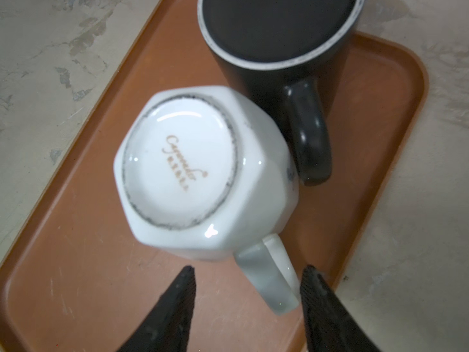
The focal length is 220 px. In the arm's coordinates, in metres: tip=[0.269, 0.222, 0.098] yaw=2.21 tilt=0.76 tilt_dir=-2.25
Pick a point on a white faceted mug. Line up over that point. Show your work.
White faceted mug: pixel (198, 167)
Going straight down, the gripper lands at: (270, 253)
Offset right in the picture: about -0.010 m
Offset up in the picture: about 0.041 m
Picture right, in the arm's axes = (cos(yaw), sin(yaw)) = (cos(2.21), sin(2.21)) = (-0.597, 0.803)
Picture up, in the arm's axes = (-sin(yaw), cos(yaw)) = (-0.803, -0.597)
Move = offset right * picture right + offset up * picture up = -0.010 * (-0.597, 0.803) + 0.041 * (-0.803, -0.597) = (-0.027, -0.033) m
Target = tip + move = (0.269, 0.222) + (-0.027, -0.033) = (0.242, 0.189) m
Length of the move = sqrt((-0.027)^2 + (-0.033)^2) = 0.043 m
Lined up before the move (within 0.02 m)? 0.043 >= 0.02, so no
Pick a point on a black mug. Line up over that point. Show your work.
Black mug: pixel (277, 16)
Going straight down, the gripper lands at: (270, 253)
Offset right in the picture: about 0.021 m
Offset up in the picture: about 0.108 m
Picture right, in the arm's axes = (cos(yaw), sin(yaw)) = (cos(2.21), sin(2.21)) = (-0.597, 0.803)
Picture up, in the arm's axes = (-sin(yaw), cos(yaw)) = (-0.803, -0.597)
Move = offset right * picture right + offset up * picture up = 0.021 * (-0.597, 0.803) + 0.108 * (-0.803, -0.597) = (-0.099, -0.048) m
Target = tip + move = (0.269, 0.222) + (-0.099, -0.048) = (0.170, 0.174) m
Length of the move = sqrt((-0.099)^2 + (-0.048)^2) = 0.110 m
Lined up before the move (within 0.02 m)? 0.110 >= 0.02, so no
